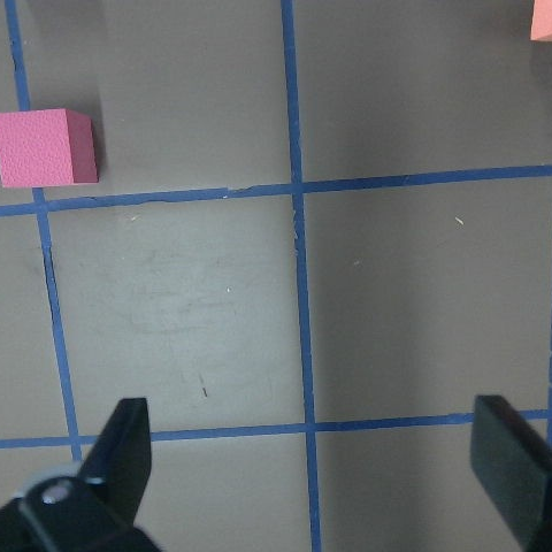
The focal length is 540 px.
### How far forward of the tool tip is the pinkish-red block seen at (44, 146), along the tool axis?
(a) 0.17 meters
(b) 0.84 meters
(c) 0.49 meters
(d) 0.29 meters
(d)

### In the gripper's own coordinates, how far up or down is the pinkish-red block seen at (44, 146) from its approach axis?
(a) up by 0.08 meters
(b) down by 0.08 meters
(a)

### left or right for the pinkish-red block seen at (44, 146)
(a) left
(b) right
(a)

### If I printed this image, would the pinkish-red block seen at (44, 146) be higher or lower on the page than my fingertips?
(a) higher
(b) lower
(a)

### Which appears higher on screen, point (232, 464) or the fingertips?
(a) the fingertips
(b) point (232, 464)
(a)

